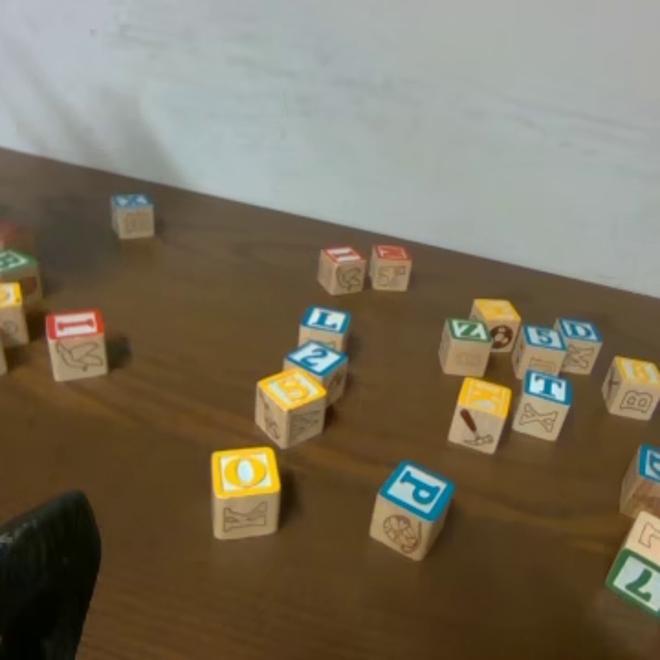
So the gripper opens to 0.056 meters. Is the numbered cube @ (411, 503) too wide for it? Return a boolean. false
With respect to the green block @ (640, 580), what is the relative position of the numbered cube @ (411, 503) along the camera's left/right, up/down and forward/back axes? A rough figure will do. 0.11 meters to the left, then 0.04 meters up, then 0.01 meters back
